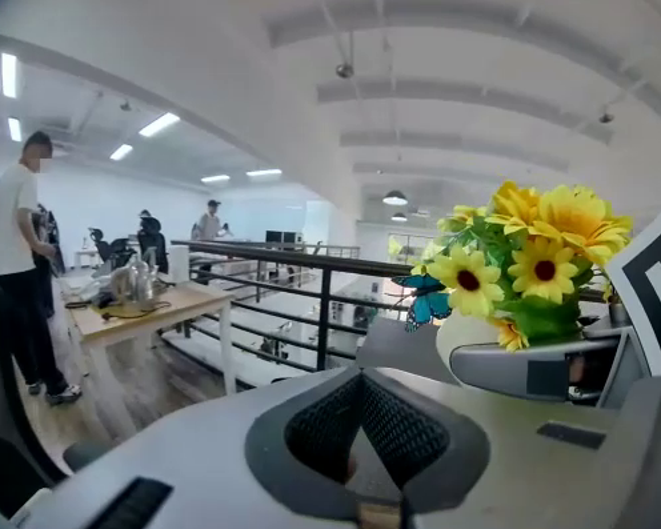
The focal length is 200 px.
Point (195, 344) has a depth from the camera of 167.2 centimeters.
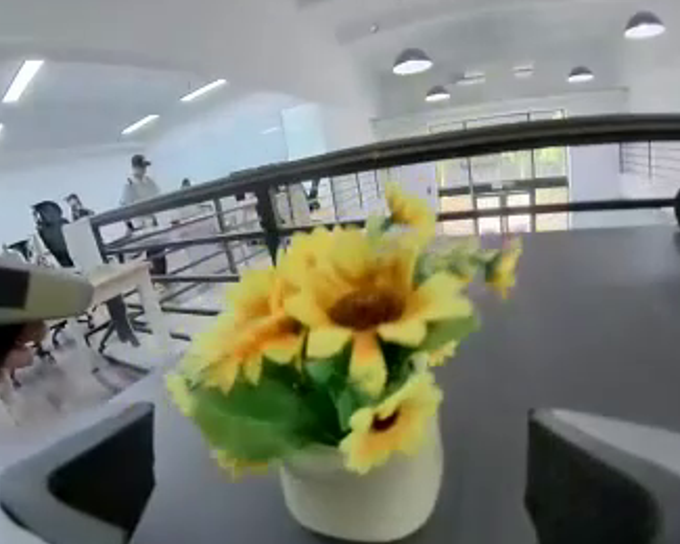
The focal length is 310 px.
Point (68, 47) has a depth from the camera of 138.9 centimeters.
